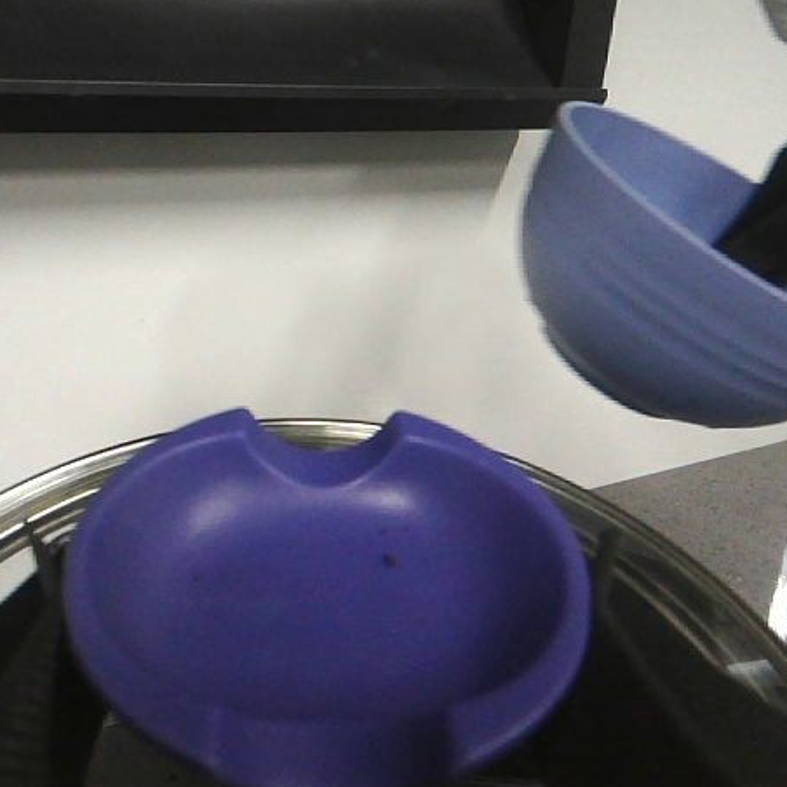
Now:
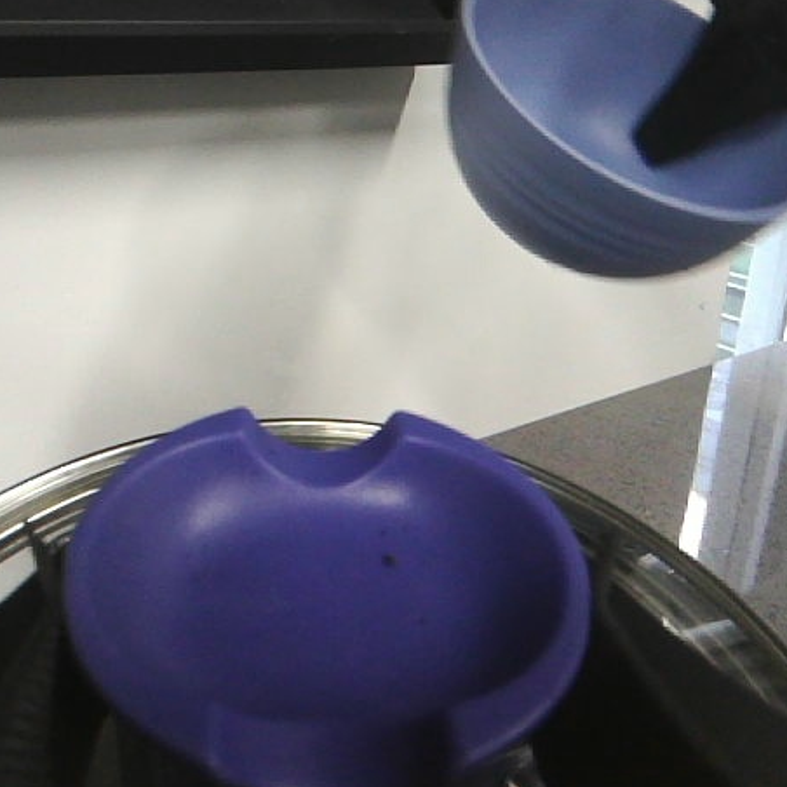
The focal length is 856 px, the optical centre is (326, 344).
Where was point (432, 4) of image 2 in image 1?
[543, 73]
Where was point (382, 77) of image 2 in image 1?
[488, 140]
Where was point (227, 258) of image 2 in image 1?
[332, 303]
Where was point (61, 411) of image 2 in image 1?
hidden
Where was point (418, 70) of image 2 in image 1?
[522, 134]
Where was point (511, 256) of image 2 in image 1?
hidden
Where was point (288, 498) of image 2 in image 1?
moved
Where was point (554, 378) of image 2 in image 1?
[643, 439]
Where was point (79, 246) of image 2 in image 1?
[199, 286]
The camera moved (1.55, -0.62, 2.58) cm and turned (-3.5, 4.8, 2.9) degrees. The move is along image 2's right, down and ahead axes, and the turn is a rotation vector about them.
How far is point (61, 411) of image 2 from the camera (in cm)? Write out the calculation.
Same point in image 1: hidden, so can't triangulate
Depth ≈ 49.7 cm
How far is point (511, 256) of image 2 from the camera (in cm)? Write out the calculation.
Same point in image 1: hidden, so can't triangulate
Depth ≈ 64.9 cm
